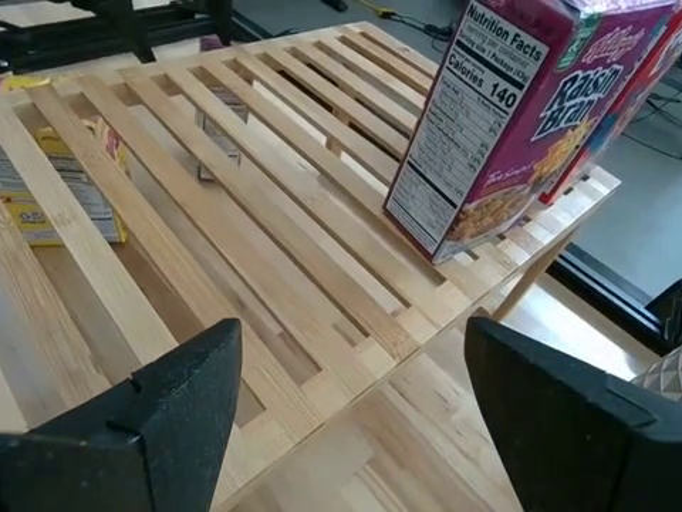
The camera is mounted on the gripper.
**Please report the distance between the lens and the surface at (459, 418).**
36.4 cm.

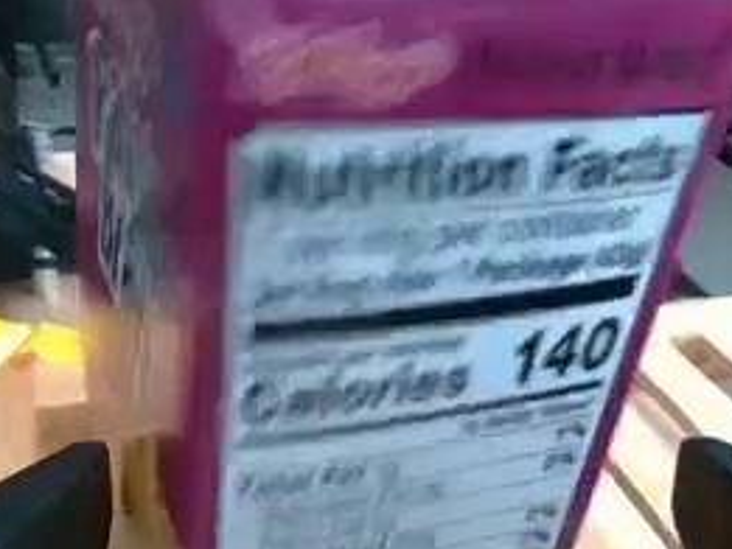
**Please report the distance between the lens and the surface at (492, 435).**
8.0 cm.

